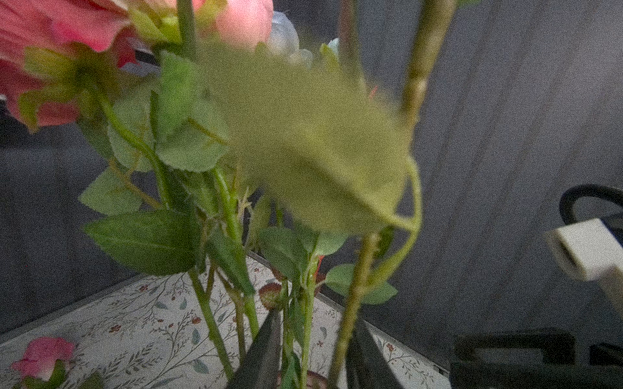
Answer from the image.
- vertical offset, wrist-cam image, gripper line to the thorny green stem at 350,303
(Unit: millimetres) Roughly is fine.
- 17 millimeters up in the wrist view.
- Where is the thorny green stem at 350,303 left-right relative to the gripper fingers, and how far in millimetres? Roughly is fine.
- Just about 15 millimeters right.
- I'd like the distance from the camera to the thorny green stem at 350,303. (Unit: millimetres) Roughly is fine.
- Approximately 81 millimeters.
